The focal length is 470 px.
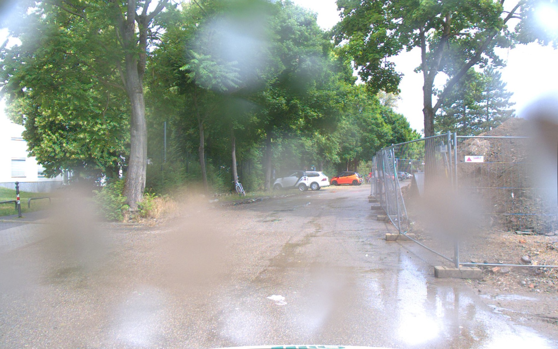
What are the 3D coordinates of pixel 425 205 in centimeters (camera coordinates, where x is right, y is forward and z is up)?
(403, 1335, -92)

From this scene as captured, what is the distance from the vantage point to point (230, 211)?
56.1 ft

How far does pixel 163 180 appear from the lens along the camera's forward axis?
16717 mm

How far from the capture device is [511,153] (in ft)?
85.3

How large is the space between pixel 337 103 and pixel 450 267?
2164cm

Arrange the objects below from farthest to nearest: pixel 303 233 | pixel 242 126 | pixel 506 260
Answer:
pixel 242 126
pixel 303 233
pixel 506 260

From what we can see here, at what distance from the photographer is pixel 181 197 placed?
18.2m

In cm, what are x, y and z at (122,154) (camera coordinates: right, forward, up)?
(-981, 2860, 97)

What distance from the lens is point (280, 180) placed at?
116ft

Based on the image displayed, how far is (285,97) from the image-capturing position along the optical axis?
973 inches

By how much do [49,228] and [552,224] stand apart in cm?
1292

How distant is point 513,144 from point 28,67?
2434cm

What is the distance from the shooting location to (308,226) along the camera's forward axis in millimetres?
12657

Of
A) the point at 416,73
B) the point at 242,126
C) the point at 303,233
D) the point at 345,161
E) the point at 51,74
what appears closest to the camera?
the point at 303,233

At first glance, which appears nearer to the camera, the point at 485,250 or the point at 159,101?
the point at 485,250

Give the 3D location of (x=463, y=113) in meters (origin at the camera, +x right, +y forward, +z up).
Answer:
(27.32, 71.33, 8.47)

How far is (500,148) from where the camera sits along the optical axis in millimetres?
26484

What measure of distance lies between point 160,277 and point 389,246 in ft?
15.5

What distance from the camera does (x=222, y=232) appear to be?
38.8 feet

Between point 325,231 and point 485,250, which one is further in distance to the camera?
point 325,231

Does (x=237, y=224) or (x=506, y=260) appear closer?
(x=506, y=260)

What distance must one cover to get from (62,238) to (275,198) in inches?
558

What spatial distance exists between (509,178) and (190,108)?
1250 cm
